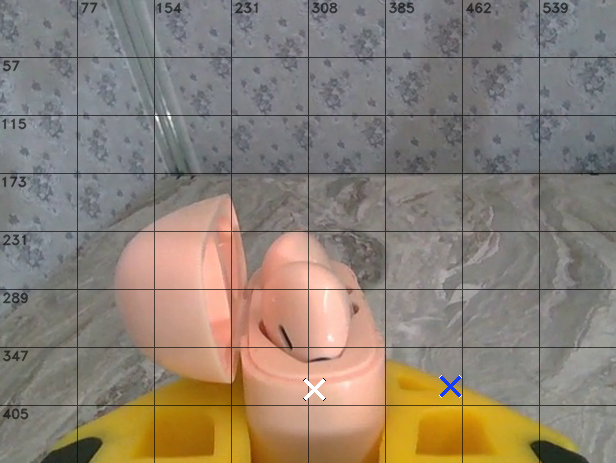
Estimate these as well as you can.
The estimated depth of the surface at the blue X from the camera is 8 centimeters.
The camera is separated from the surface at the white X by 6 centimeters.
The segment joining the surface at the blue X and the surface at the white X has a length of 3 centimeters.
